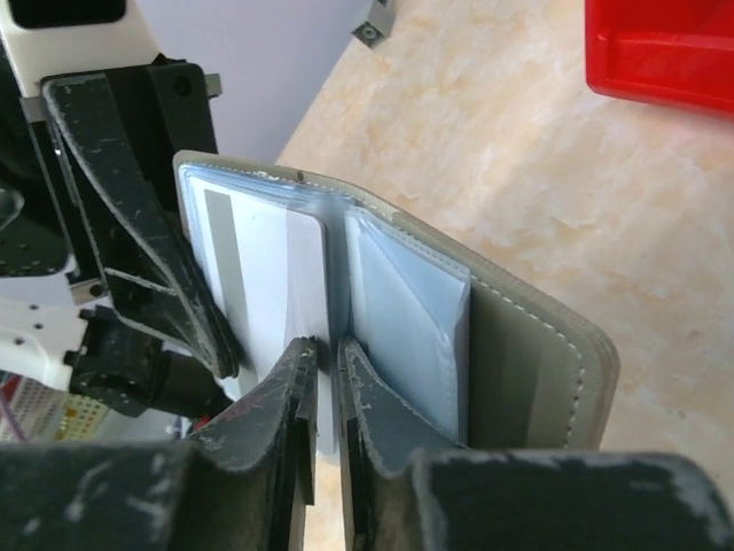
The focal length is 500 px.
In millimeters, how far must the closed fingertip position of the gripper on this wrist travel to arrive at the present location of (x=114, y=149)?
113

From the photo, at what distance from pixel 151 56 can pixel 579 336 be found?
0.645ft

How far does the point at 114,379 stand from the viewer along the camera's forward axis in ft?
1.43

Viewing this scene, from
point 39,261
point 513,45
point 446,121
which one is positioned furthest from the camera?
point 446,121

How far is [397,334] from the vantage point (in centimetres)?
11.9

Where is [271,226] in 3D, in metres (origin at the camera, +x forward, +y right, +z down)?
(0.137, -0.027, -0.014)

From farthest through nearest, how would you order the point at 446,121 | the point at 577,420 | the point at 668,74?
the point at 446,121, the point at 668,74, the point at 577,420

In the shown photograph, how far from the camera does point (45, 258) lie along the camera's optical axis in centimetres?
29.6

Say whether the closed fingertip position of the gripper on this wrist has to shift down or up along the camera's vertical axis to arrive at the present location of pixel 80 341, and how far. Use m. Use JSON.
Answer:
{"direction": "down", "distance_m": 0.038}

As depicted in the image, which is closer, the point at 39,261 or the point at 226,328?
the point at 226,328

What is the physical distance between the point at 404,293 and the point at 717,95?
0.533 ft

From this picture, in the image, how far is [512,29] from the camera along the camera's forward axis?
0.37m

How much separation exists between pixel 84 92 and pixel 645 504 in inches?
8.12

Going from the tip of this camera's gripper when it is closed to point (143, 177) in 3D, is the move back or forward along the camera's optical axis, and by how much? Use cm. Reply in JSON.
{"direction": "forward", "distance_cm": 3.6}

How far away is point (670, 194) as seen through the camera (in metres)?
0.23

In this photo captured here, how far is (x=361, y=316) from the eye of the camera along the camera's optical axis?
5.13 inches

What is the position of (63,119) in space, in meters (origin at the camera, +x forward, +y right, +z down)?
(0.173, -0.110, -0.057)

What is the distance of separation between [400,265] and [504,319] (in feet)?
0.09

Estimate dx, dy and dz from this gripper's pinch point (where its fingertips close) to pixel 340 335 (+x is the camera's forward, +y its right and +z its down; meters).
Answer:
(-0.012, 0.005, -0.005)

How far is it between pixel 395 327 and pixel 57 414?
0.93 meters

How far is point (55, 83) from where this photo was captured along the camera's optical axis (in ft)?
0.56

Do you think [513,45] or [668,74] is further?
[513,45]

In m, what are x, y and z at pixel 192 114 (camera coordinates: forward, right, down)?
(0.199, -0.072, -0.066)

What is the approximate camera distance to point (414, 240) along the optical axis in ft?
0.36

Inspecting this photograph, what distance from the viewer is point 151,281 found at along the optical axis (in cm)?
20.1

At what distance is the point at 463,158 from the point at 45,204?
0.27 meters

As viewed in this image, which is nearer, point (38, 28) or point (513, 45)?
point (38, 28)
